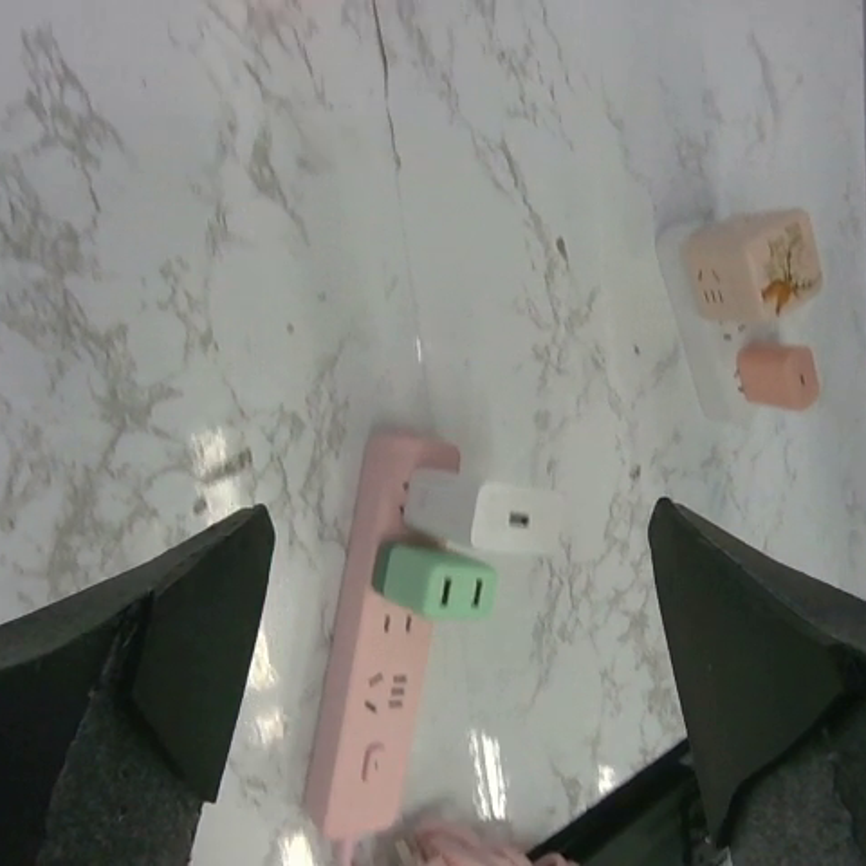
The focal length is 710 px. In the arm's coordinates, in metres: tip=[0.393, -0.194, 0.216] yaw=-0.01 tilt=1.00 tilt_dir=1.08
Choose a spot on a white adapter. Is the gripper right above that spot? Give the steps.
White adapter: pixel (469, 513)
Going straight down, the gripper lands at: (196, 462)
Error right in the image ≈ 0.095 m
Error up in the image ≈ -0.022 m
Image right, in the arm's axes = (cos(yaw), sin(yaw)) = (cos(-0.01), sin(-0.01)) = (1.000, -0.010)
Image up, in the arm's axes = (-sin(yaw), cos(yaw)) = (0.010, 1.000)
Move = error right · image right + error up · image up = 0.095 · (1.000, -0.010) + (-0.022) · (0.010, 1.000) = (0.095, -0.023) m
Target = tip + move = (0.393, -0.194) + (0.095, -0.023) = (0.488, -0.217) m
Length of the move = √(0.095² + (-0.023)²) = 0.098 m
Lined up (within 0.02 m)? 0.098 ≥ 0.02, so no
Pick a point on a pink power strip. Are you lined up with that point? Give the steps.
Pink power strip: pixel (377, 657)
Going straight down, the gripper lands at: (196, 462)
Error right in the image ≈ 0.079 m
Error up in the image ≈ -0.099 m
Image right, in the arm's axes = (cos(yaw), sin(yaw)) = (cos(-0.01), sin(-0.01)) = (1.000, -0.010)
Image up, in the arm's axes = (-sin(yaw), cos(yaw)) = (0.010, 1.000)
Move = error right · image right + error up · image up = 0.079 · (1.000, -0.010) + (-0.099) · (0.010, 1.000) = (0.078, -0.100) m
Target = tip + move = (0.393, -0.194) + (0.078, -0.100) = (0.471, -0.294) m
Length of the move = √(0.078² + (-0.100)²) = 0.127 m
Lined up (within 0.02 m)? 0.127 ≥ 0.02, so no
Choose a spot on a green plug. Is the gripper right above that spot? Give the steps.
Green plug: pixel (442, 585)
Going straight down, the gripper lands at: (196, 462)
Error right in the image ≈ 0.087 m
Error up in the image ≈ -0.054 m
Image right, in the arm's axes = (cos(yaw), sin(yaw)) = (cos(-0.01), sin(-0.01)) = (1.000, -0.010)
Image up, in the arm's axes = (-sin(yaw), cos(yaw)) = (0.010, 1.000)
Move = error right · image right + error up · image up = 0.087 · (1.000, -0.010) + (-0.054) · (0.010, 1.000) = (0.086, -0.055) m
Target = tip + move = (0.393, -0.194) + (0.086, -0.055) = (0.479, -0.249) m
Length of the move = √(0.086² + (-0.055)²) = 0.102 m
Lined up (within 0.02 m)? 0.102 ≥ 0.02, so no
